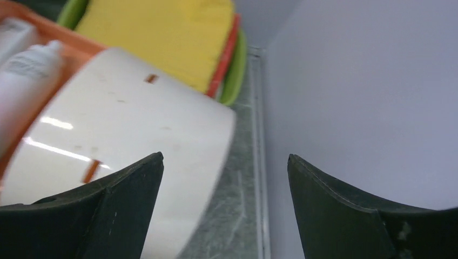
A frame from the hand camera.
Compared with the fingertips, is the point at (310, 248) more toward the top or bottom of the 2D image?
bottom
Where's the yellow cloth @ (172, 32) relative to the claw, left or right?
left
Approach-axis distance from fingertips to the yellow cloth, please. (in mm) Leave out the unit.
386
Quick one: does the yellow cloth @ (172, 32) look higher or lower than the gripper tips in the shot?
higher
